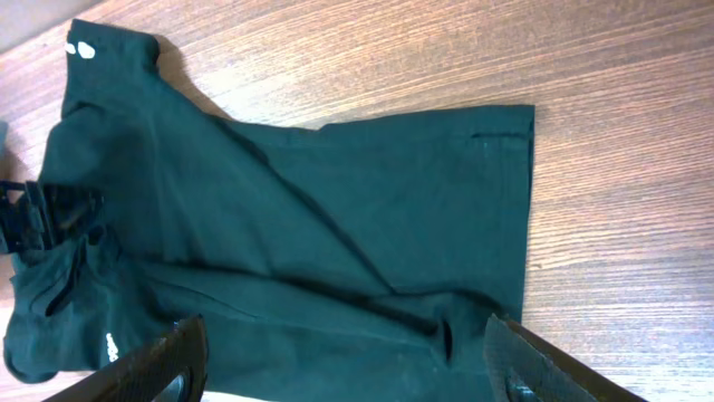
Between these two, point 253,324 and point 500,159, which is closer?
point 500,159

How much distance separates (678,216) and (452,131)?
16.8 centimetres

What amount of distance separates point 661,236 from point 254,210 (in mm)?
330

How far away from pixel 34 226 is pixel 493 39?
1.457ft

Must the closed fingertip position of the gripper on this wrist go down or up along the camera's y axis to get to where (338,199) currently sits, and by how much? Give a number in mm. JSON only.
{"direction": "up", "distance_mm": 35}

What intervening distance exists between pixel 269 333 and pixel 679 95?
1.248 ft

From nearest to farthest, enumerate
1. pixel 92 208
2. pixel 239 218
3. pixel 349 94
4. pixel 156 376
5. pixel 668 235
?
1. pixel 156 376
2. pixel 668 235
3. pixel 349 94
4. pixel 239 218
5. pixel 92 208

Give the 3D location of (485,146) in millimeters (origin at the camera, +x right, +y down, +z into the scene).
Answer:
(106, -43, 290)

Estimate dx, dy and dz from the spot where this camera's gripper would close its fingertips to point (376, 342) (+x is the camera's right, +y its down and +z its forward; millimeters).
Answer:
(20, 87, 215)

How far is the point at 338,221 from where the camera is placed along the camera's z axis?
0.327 m

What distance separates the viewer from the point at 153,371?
2.67 inches

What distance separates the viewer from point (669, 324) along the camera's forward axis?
24.8cm

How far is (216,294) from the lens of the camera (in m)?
0.359

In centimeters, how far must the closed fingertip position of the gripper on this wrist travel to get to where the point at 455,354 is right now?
22.7

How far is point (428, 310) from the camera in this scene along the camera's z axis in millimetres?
295

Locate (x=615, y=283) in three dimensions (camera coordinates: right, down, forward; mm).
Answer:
(189, 60, 259)

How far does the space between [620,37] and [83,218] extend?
0.518 metres

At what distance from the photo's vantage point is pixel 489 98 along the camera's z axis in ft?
0.961

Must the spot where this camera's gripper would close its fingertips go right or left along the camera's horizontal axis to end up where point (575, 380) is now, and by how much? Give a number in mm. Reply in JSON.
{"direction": "right", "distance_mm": 38}

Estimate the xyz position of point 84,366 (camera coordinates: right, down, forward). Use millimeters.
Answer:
(-298, 185, 396)

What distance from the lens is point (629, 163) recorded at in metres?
0.260

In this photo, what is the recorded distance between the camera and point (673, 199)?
0.251 metres

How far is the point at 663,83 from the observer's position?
25.7cm

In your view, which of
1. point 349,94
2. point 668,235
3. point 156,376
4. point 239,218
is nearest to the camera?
point 156,376

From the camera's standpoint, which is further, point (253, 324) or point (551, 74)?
point (253, 324)

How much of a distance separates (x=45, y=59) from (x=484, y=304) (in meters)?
0.596

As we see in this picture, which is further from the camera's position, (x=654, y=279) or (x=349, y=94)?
(x=349, y=94)
